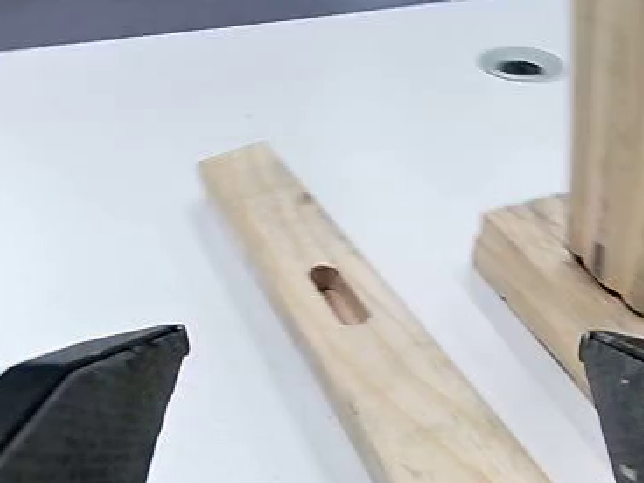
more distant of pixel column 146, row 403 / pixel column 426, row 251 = pixel column 426, row 251
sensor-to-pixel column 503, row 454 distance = 129 millimeters
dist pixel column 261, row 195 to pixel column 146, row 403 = 151 millimeters
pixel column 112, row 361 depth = 78 millimeters
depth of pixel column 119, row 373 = 79 millimeters
